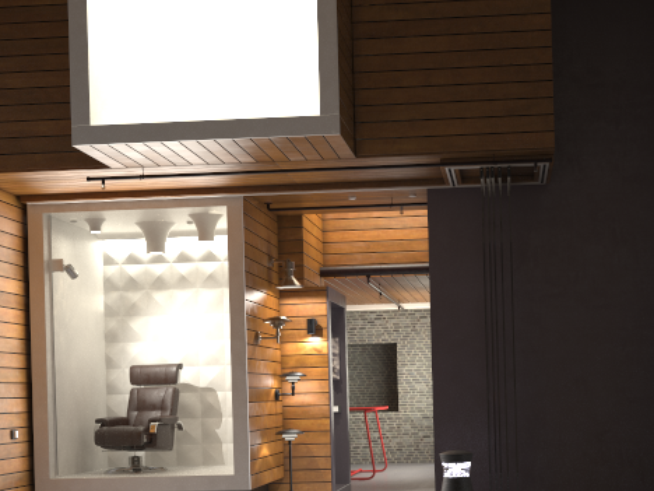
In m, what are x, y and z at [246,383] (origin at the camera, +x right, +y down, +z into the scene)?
(-0.73, 1.26, 11.30)

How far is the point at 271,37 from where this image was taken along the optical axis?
1114 cm

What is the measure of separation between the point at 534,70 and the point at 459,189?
1.71 metres

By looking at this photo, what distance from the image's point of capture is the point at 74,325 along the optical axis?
1240cm

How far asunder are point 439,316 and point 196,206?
2.44 meters

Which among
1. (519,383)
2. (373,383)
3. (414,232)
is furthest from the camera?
(373,383)

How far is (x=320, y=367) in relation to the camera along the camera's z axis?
13.0 m

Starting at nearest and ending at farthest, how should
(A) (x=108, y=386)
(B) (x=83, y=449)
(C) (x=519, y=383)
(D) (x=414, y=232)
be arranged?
(C) (x=519, y=383), (B) (x=83, y=449), (A) (x=108, y=386), (D) (x=414, y=232)

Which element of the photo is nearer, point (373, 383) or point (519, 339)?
point (519, 339)

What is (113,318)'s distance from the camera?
1331cm

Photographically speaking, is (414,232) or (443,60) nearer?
(443,60)

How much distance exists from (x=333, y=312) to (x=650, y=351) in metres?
4.41

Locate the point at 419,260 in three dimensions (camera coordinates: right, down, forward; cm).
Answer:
(108, 18, 1434)

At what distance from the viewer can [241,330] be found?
37.3 ft

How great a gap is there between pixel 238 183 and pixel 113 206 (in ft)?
4.16

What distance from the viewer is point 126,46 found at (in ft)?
34.4

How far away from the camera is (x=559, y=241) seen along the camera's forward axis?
11.2m

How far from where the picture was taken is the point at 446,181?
35.7 feet

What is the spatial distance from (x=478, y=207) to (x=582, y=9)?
202cm

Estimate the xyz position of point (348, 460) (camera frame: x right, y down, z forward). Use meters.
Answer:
(0.24, 2.47, 14.08)

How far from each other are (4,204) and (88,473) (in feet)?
8.97

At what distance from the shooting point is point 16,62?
10.6 metres

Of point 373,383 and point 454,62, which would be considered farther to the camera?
point 373,383
